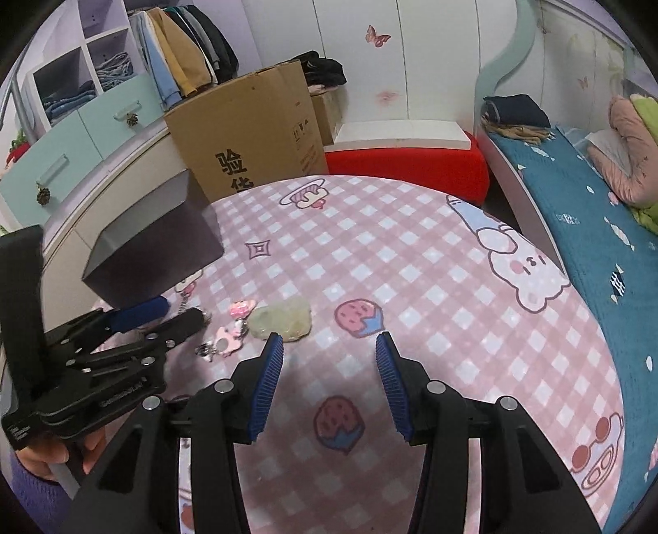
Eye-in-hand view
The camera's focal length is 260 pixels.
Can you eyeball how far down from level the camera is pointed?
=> 48°
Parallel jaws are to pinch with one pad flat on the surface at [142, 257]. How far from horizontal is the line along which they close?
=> 0°
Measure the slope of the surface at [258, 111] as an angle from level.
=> 86°
